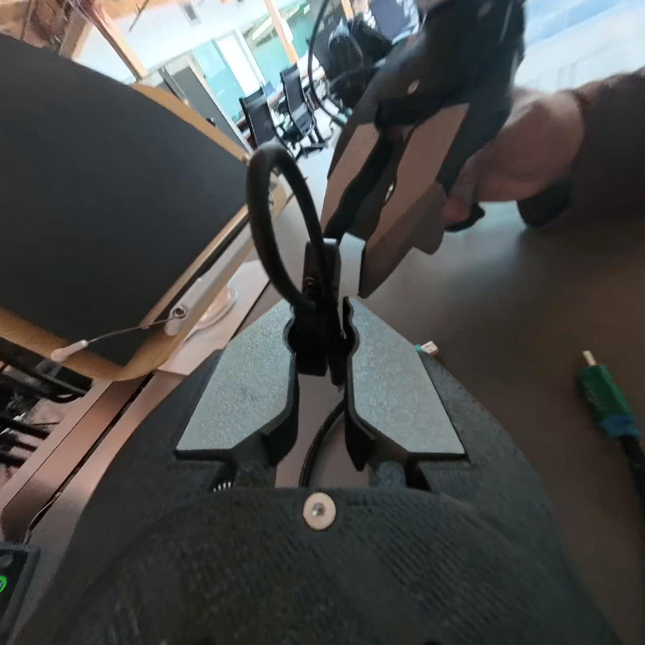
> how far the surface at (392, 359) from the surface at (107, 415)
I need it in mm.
463 mm
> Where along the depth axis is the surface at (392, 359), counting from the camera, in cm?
9.0 cm
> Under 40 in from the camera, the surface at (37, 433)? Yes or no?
no
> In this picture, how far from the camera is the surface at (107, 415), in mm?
389 mm
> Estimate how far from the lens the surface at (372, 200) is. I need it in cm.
17.9 cm
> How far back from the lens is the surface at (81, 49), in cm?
460.8 cm
